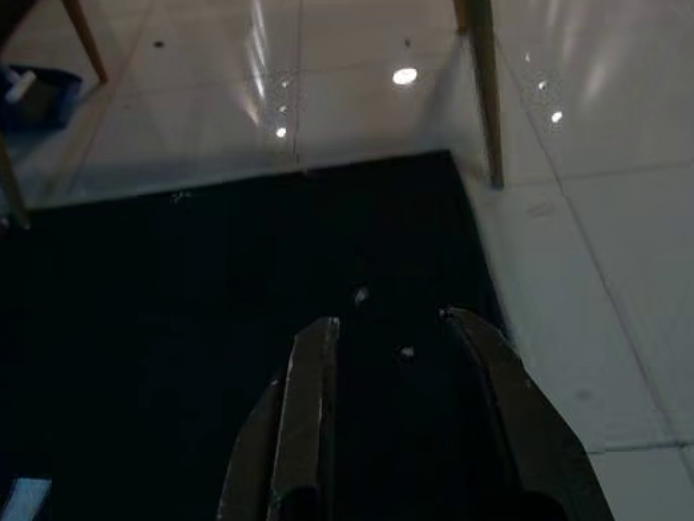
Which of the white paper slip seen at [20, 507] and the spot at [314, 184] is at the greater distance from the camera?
the spot at [314, 184]
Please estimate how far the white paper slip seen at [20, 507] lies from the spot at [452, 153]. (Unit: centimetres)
99.9 centimetres
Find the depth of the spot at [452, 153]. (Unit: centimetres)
117.5 centimetres
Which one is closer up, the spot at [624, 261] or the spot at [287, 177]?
the spot at [624, 261]
